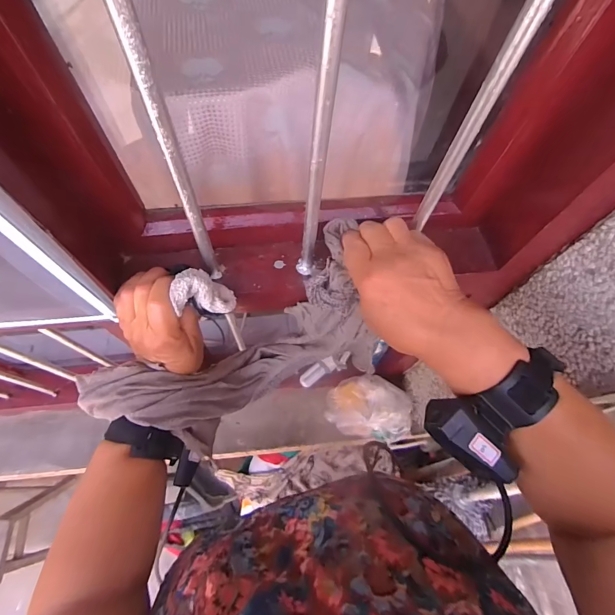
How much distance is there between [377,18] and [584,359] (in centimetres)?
47.9

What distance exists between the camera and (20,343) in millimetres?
847

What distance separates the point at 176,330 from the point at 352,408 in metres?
0.534

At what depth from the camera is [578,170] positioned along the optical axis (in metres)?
0.275

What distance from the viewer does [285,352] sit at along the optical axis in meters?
0.419

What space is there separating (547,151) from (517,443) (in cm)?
23.5

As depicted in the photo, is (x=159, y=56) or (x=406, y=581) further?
(x=159, y=56)

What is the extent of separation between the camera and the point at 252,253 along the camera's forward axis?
0.382 meters

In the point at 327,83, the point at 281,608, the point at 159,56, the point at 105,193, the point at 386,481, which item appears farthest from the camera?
the point at 159,56

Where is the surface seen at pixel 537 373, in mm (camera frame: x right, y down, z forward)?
(169, 47, 277)

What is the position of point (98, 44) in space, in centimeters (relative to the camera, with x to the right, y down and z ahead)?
(-25.5, -32.0, 38.9)

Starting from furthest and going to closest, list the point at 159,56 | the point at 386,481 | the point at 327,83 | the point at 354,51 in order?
1. the point at 354,51
2. the point at 159,56
3. the point at 386,481
4. the point at 327,83

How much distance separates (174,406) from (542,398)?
0.307m

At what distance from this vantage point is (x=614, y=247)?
12.06 inches

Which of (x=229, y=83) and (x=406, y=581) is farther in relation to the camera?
(x=229, y=83)

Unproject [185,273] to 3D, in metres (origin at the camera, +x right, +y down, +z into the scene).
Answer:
(-0.113, -0.032, 0.315)

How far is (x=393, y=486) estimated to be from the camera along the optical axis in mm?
332

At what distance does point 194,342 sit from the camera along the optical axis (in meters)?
0.349

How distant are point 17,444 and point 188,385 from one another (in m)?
0.741

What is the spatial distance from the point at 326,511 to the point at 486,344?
18.5 cm

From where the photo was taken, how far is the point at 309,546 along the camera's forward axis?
280mm

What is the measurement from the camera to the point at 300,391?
84.7 centimetres
